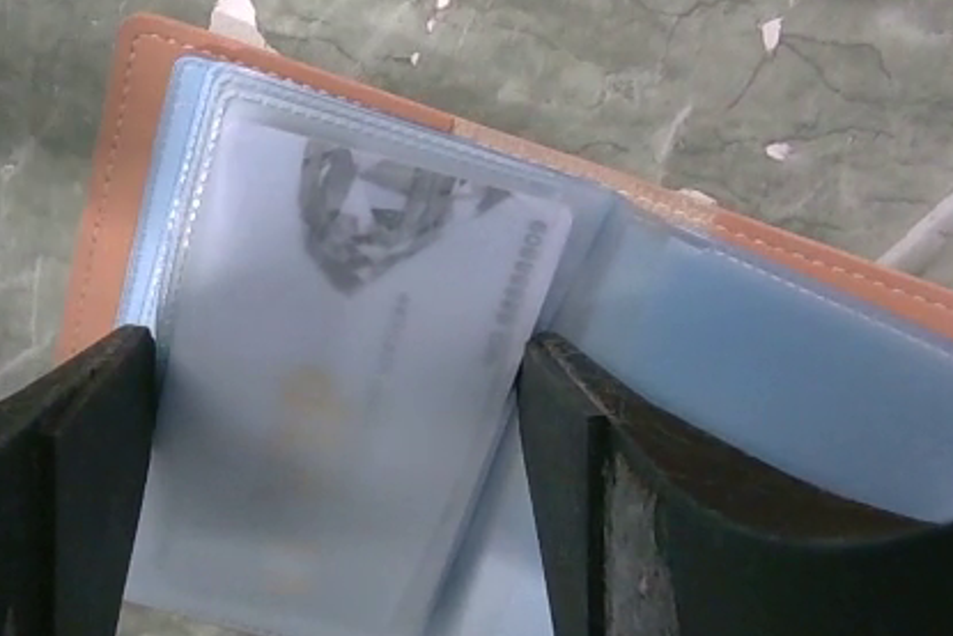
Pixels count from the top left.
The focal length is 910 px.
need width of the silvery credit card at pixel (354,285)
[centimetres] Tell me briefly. 5.8 cm, roughly.
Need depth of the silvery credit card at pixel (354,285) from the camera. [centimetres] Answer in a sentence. I'd estimate 14.2 cm.
